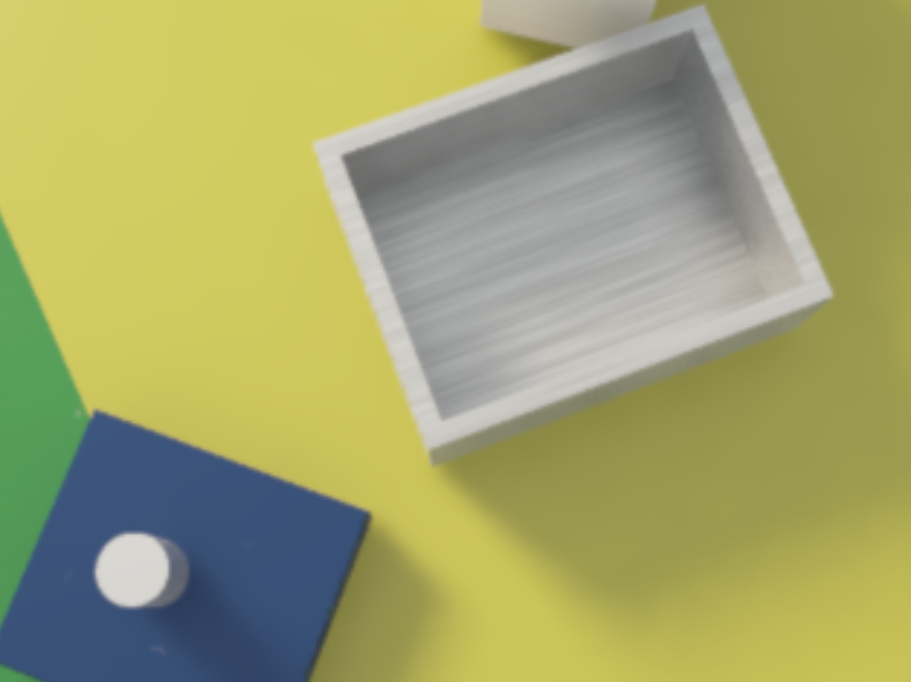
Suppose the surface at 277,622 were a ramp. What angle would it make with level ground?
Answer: Roughly 0 deg.
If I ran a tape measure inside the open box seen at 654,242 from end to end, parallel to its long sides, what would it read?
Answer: Roughly 3.2 in.
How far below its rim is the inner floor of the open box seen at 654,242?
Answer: Roughly 1.1 in.
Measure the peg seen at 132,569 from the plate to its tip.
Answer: Roughly 0.8 in.
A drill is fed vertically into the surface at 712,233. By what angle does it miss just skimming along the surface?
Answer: Roughly 90 deg.
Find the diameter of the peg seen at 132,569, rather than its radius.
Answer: Roughly 0.6 in.
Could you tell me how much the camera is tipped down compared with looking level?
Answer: Roughly 79 deg.
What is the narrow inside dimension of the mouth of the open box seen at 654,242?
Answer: Roughly 2.4 in.
